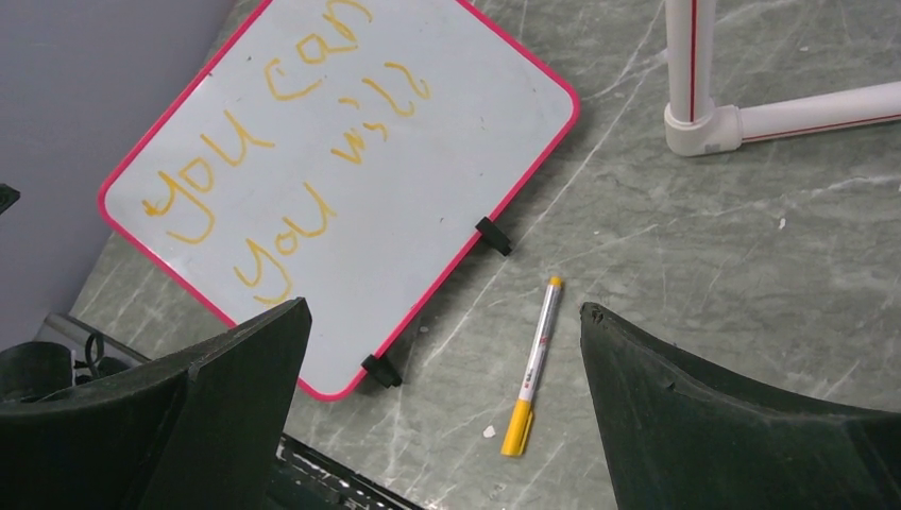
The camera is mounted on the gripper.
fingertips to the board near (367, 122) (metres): 0.29
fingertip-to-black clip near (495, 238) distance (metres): 0.24
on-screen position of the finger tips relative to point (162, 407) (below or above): above
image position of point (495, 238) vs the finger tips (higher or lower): higher
